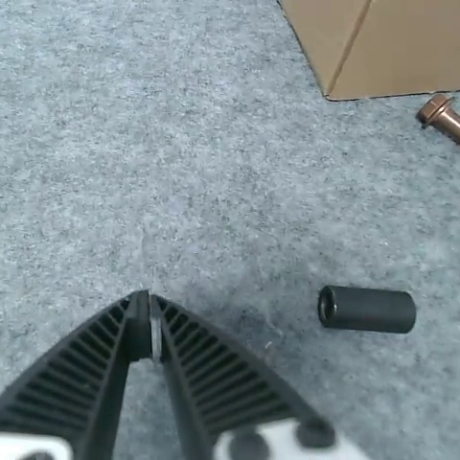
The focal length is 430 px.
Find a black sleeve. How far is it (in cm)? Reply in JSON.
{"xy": [367, 310], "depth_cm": 17.6}
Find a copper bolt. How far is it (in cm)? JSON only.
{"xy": [450, 123], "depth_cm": 23.9}
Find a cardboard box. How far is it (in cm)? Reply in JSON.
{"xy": [379, 42], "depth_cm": 22.6}
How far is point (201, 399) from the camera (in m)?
0.087
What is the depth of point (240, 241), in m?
0.207
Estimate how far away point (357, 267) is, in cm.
20.3
